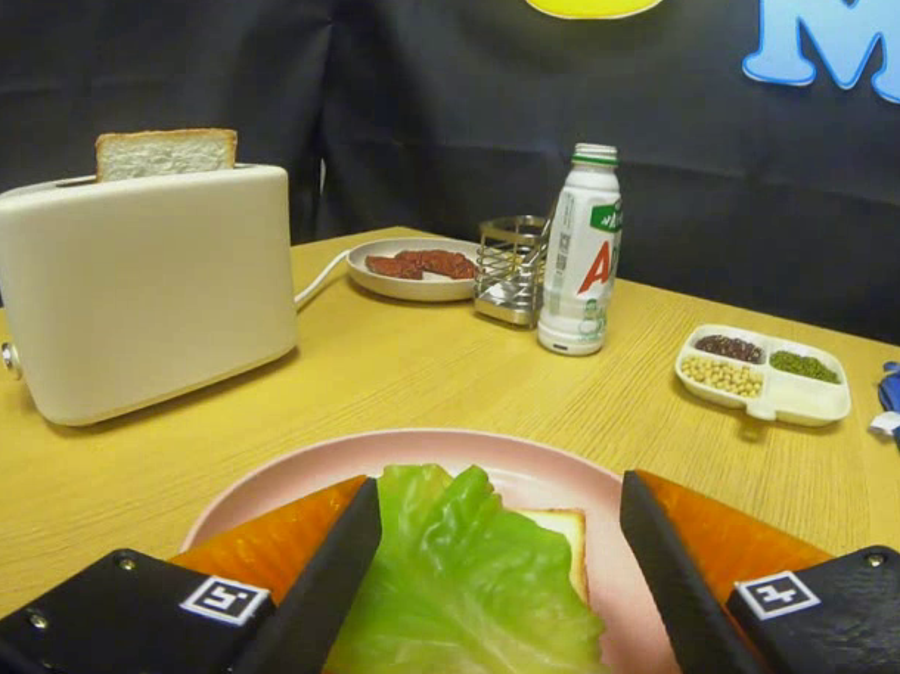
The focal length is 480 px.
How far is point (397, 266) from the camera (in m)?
0.587
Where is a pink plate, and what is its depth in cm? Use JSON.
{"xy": [493, 453], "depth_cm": 23.9}
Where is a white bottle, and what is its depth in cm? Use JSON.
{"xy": [582, 252], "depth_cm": 39.7}
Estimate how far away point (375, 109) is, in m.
0.891
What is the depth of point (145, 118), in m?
0.643
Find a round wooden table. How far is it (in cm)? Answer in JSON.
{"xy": [877, 511], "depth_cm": 20.3}
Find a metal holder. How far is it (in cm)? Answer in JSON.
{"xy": [512, 269], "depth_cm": 47.6}
